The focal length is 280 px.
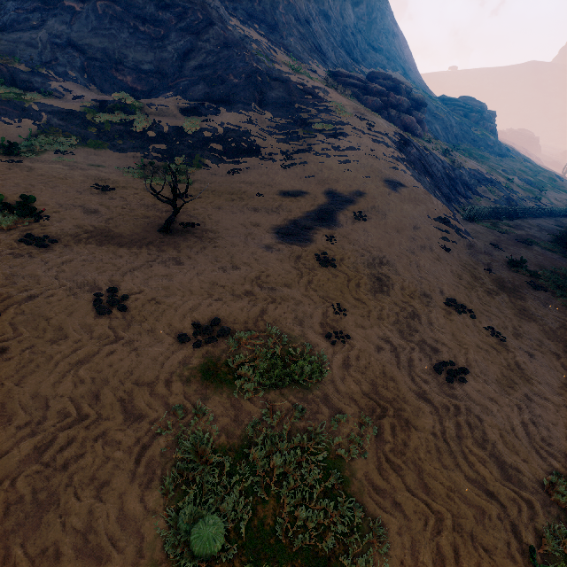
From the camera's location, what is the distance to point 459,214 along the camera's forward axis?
1983 cm

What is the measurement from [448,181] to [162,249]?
26.4 m

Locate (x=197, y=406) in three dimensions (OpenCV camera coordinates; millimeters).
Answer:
(-1166, 1656, 3826)

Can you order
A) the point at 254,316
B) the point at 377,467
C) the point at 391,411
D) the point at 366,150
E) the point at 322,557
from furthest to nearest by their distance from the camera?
the point at 366,150, the point at 254,316, the point at 391,411, the point at 377,467, the point at 322,557

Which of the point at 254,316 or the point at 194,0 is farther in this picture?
the point at 194,0

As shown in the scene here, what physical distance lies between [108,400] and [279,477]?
94.6 inches

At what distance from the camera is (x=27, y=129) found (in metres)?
14.3

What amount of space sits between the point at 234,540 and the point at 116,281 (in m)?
5.09

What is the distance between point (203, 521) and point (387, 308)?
227 inches

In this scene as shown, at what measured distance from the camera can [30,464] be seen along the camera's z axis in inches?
118

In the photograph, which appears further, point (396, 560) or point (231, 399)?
point (231, 399)

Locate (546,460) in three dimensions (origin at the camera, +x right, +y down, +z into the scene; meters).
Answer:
(4.00, 2.69, 4.32)

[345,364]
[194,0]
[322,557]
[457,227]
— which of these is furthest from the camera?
[194,0]

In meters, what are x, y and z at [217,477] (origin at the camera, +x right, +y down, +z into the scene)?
(-0.75, 2.19, 3.21)

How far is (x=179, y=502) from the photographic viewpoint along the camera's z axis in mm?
2920

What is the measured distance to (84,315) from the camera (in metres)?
4.94

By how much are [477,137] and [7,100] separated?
6338 centimetres

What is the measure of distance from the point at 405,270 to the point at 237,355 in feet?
21.9

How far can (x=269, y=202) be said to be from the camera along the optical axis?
12.1 metres

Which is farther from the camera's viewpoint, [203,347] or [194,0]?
[194,0]

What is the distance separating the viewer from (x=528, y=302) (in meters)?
9.52

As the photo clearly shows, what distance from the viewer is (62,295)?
5.25m

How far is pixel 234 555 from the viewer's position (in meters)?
2.69
